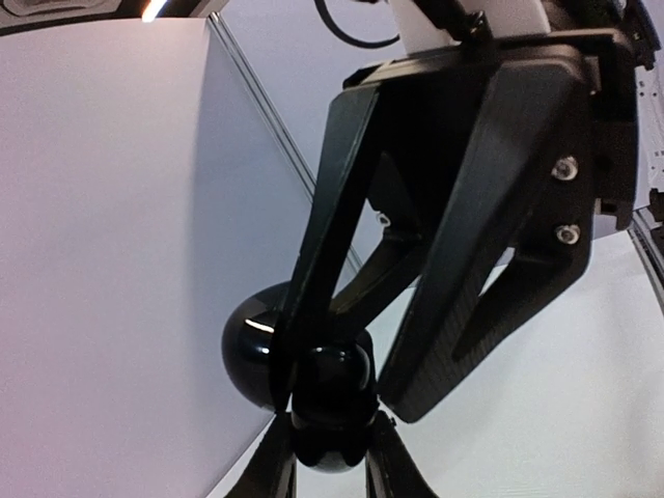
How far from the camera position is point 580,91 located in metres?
0.05

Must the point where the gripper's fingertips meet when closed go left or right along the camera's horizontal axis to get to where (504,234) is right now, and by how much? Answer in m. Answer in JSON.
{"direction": "right", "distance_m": 0.033}

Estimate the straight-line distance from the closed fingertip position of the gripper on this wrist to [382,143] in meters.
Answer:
0.08

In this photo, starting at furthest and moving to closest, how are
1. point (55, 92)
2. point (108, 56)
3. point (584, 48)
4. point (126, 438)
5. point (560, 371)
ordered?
point (108, 56)
point (55, 92)
point (126, 438)
point (560, 371)
point (584, 48)

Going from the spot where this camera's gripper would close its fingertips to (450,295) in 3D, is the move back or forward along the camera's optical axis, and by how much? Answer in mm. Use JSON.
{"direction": "back", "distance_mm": 31}

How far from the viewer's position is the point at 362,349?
8.5cm

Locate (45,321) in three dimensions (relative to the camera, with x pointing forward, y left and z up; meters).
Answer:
(0.409, 0.432, -0.117)

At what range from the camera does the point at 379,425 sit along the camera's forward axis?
0.08m

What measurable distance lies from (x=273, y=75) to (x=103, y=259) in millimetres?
642

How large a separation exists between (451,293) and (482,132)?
0.108ft

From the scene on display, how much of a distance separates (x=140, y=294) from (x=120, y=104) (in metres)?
0.39

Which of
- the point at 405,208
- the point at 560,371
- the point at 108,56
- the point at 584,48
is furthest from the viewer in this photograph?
the point at 108,56

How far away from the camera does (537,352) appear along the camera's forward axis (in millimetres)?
452

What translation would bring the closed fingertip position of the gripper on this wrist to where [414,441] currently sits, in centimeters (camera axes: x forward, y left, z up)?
(34.2, -12.0, -22.5)

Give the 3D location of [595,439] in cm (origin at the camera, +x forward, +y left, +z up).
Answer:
(27.3, -29.5, -21.7)

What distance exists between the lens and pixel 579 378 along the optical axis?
0.36 metres

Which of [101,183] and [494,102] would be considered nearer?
[494,102]

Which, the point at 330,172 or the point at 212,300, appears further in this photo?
the point at 212,300

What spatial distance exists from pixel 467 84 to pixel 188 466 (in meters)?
0.67

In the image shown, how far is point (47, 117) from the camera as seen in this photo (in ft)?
1.53

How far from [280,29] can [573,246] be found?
3.035 ft

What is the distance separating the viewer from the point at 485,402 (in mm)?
430

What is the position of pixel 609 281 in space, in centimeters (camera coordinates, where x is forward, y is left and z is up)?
(47.3, -48.2, -6.4)

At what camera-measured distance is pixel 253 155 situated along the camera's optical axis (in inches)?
33.68

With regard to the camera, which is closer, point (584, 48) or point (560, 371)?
point (584, 48)

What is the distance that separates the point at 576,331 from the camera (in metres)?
0.44

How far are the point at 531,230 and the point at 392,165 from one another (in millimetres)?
43
